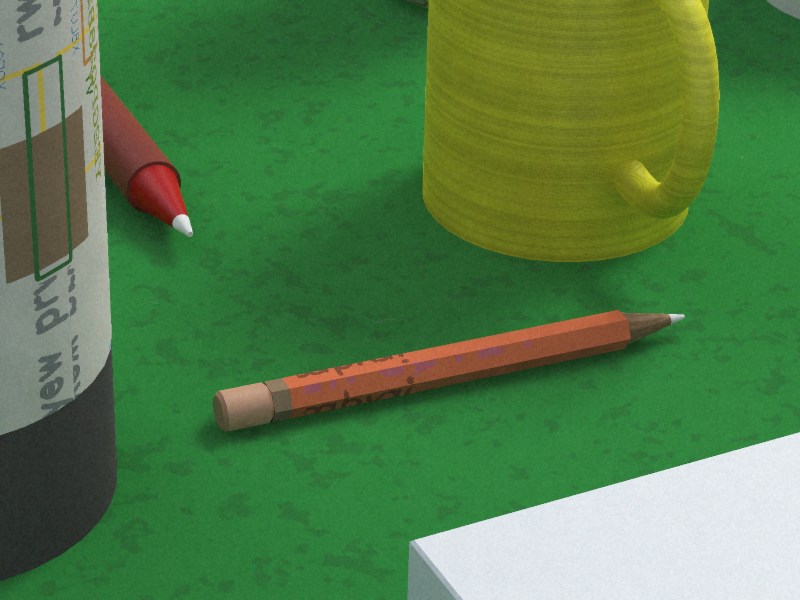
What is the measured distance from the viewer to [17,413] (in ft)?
1.771

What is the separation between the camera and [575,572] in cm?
52.0

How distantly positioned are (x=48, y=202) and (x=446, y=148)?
19.4 cm

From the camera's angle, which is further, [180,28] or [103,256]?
[180,28]

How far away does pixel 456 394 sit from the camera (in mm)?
631

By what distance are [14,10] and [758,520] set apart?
197 mm

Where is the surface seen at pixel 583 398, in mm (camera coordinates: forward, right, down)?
(631, 48, 26)

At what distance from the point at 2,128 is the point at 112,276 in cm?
17.7

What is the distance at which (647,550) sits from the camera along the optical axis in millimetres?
528

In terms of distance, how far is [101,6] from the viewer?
2.731 feet

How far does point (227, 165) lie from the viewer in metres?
0.736

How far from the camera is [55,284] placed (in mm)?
533

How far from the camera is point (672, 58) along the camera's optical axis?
670 mm

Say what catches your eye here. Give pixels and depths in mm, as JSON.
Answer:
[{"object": "mug", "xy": [567, 122], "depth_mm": 668}]

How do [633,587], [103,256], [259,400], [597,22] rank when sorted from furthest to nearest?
[597,22], [259,400], [103,256], [633,587]

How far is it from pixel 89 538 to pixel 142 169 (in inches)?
6.20

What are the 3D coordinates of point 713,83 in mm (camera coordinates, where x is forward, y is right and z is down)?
(632, 82, -56)
